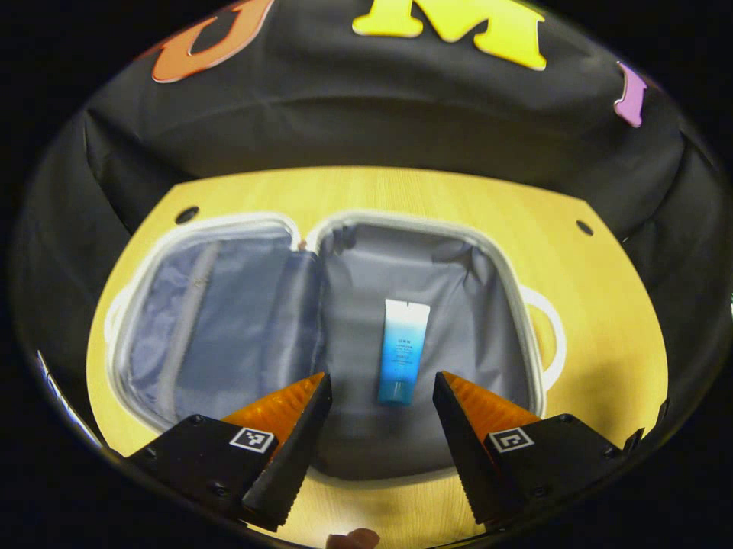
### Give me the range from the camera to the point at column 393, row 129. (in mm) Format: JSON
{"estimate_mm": 351}

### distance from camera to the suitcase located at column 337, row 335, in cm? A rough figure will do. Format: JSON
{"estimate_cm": 22}

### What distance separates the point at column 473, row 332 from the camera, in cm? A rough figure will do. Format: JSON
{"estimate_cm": 23}

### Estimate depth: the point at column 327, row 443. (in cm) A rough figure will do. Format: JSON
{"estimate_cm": 16}

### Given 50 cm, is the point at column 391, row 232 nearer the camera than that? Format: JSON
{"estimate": true}

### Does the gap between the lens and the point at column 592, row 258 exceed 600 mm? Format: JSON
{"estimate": false}

